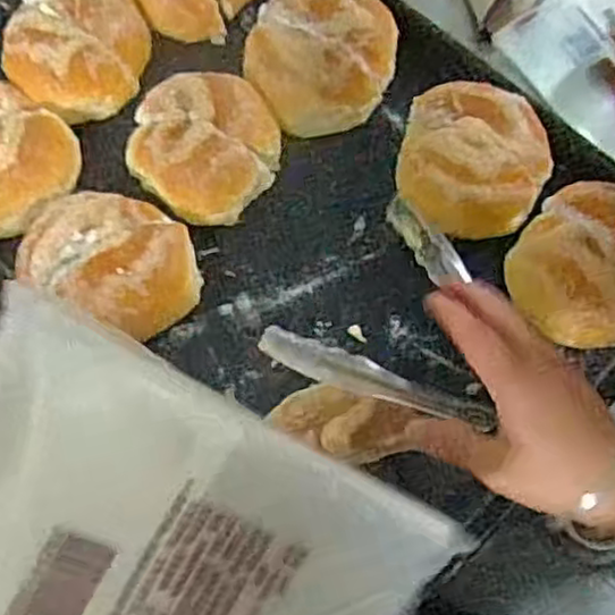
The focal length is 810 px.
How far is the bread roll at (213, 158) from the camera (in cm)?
65.0
